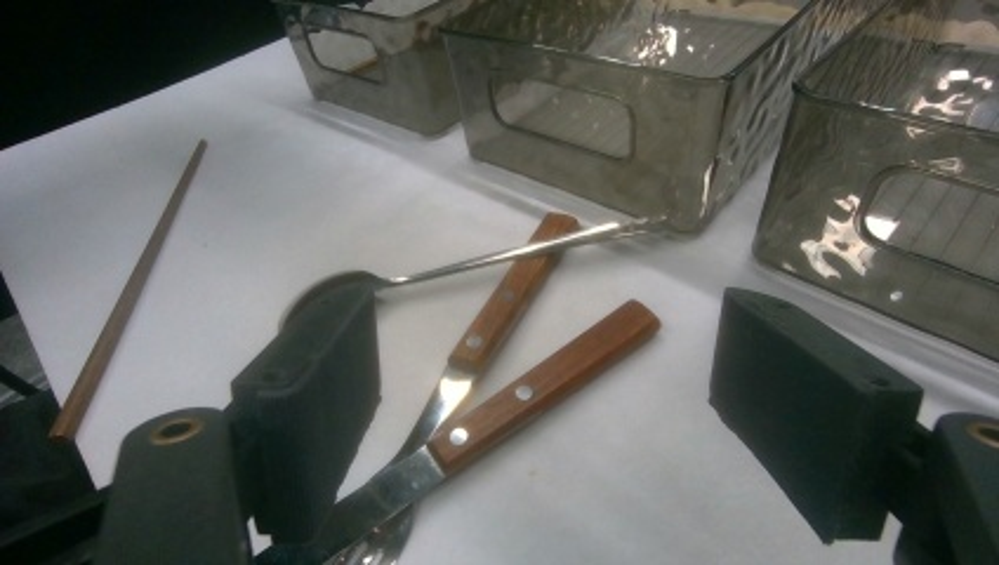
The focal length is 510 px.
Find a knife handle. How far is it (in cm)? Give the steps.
Pixel: (601, 347)
Opposite edges: (436, 460), (649, 312)
Size in pixels = √((649 - 436)² + (460 - 312)²) = 259 px
Real size ≈ 9.6 cm
Distance = focal length × real size / size in pixels = 510 × 9.6 / 259 = 18.9 cm
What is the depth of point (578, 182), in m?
0.26
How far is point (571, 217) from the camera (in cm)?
24.7
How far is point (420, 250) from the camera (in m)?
0.26
